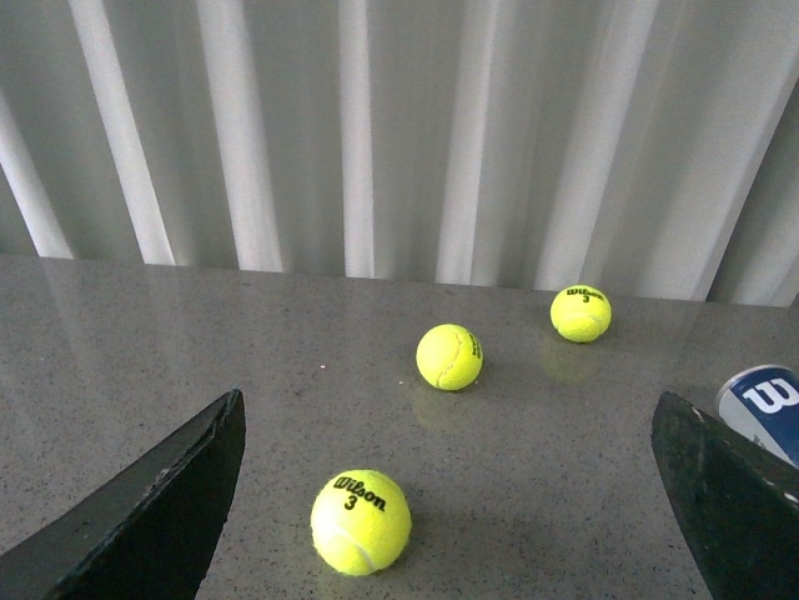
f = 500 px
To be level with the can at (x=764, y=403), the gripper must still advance 21.1 cm.
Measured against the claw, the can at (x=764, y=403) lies right.
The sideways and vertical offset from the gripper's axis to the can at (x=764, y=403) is 27.0 cm right and 18.2 cm down.
